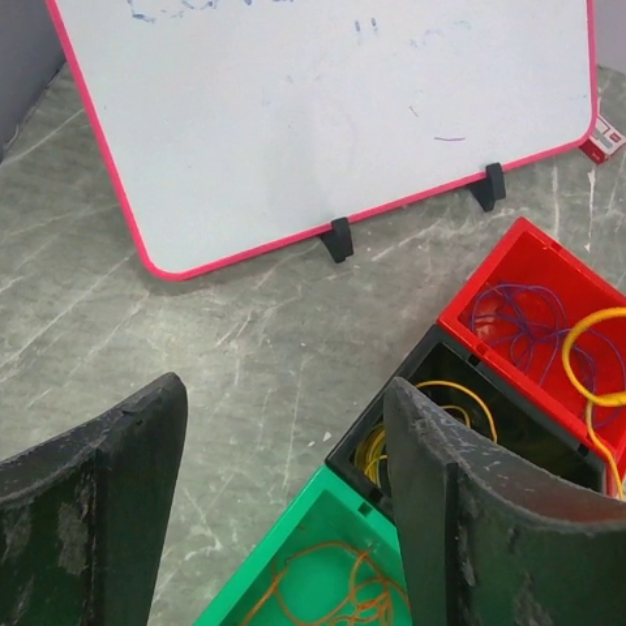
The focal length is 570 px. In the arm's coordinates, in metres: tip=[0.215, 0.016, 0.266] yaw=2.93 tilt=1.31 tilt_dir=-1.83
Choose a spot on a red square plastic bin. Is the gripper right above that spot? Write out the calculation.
Red square plastic bin: at (530, 261)
Going straight down, the gripper lands at: (225, 492)
Offset right in the image ≈ 0.216 m
Offset up in the image ≈ 0.171 m
Image right, in the arm's axes = (cos(yaw), sin(yaw)) = (cos(2.93), sin(2.93)) = (-0.978, 0.210)
Image up, in the arm's axes = (-sin(yaw), cos(yaw)) = (-0.210, -0.978)
Move = offset right × image right + offset up × image up = 0.216 × (-0.978, 0.210) + 0.171 × (-0.210, -0.978) = (-0.247, -0.122) m
Target = tip + move = (0.215, 0.016) + (-0.247, -0.122) = (-0.032, -0.106) m
Distance to move = √((-0.247)² + (-0.122)²) = 0.275 m
Lined up (within 0.02 m)? 0.275 ≥ 0.02, so no
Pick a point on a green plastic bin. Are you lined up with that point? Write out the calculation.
Green plastic bin: at (330, 515)
Going straight down, the gripper lands at: (225, 492)
Offset right in the image ≈ 0.065 m
Offset up in the image ≈ -0.016 m
Image right, in the arm's axes = (cos(yaw), sin(yaw)) = (cos(2.93), sin(2.93)) = (-0.978, 0.210)
Image up, in the arm's axes = (-sin(yaw), cos(yaw)) = (-0.210, -0.978)
Move = offset right × image right + offset up × image up = 0.065 × (-0.978, 0.210) + (-0.016) × (-0.210, -0.978) = (-0.060, 0.029) m
Target = tip + move = (0.215, 0.016) + (-0.060, 0.029) = (0.155, 0.045) m
Distance to move = √((-0.060)² + 0.029²) = 0.067 m
Lined up (within 0.02 m)? 0.067 ≥ 0.02, so no
